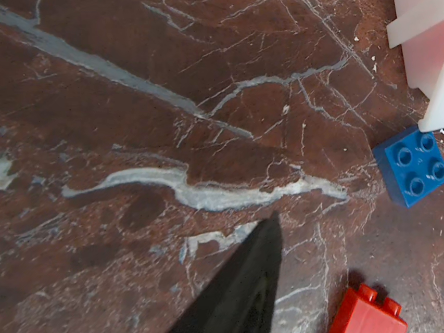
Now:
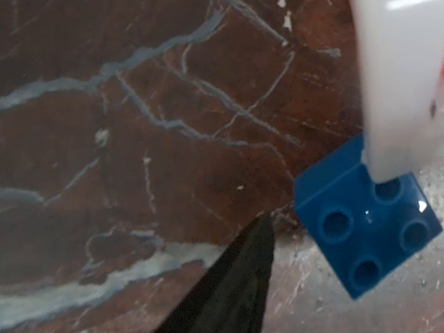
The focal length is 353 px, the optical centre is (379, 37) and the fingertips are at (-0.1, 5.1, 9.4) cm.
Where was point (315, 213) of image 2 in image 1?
[395, 151]
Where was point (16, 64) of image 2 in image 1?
[257, 66]
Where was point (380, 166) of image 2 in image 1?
[436, 115]
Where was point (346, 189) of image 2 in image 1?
[409, 142]
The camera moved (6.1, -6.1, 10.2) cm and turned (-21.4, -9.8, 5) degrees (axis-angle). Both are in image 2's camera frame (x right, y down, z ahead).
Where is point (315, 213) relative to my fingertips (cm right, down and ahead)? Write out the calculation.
In image 1: (395, 151)
Lens distortion: small
Corrected for the turn = (395, 151) rotated by (21.4, 9.8, -5) degrees = (459, 12)
Disparity in y = 12 - 213 = -201 px
Pixels from centre = 12 - 37 = -25 px
Depth = (focal length * move down - pixels from centre * move ahead) / disparity = (353 * (-6.1) - (-25) * 10.2) / (-201) = (-2153.3 - (-255)) / (-201) = -1898.3 / (-201) = 9.4 cm
Right of the camera: about -1.7 cm
Down from the camera: about 4.4 cm
From the fingertips = (right, down, depth) - fingertips = (-1.7, 4.4, 9.4) - (-0.1, 5.1, 9.4) = (-1.6, -0.7, 0.0) cm
Would closing now pinch that exact spot? yes
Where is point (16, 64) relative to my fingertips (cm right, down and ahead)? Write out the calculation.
In image 1: (257, 66)
Lens distortion: small
Corrected for the turn = (257, 66) rotated by (21.4, 9.8, -5) degrees = (316, -59)
Disparity in x = 316 - 16 = 300 px
Pixels from centre = 316 - 379 = -63 px
Depth = (focal length * move right - pixels from centre * move ahead) / disparity = (353 * 6.1 - (-63) * 10.2) / 300 = (2153.3 - (-642.6)) / 300 = 2795.9 / 300 = 9.3 cm
Right of the camera = (x - centre x) * depth / focal length = (16 - 379) * 9.3 / 353 = -9.6 cm
Down from the camera = (y - centre y) * depth / focal length = (64 - 37) * 9.3 / 353 = 0.7 cm
From the fingertips = (right, down, depth) - fingertips = (-9.6, 0.7, 9.3) - (-0.1, 5.1, 9.4) = (-9.5, -4.4, -0.1) cm
Would closing now pinch that exact spot? no
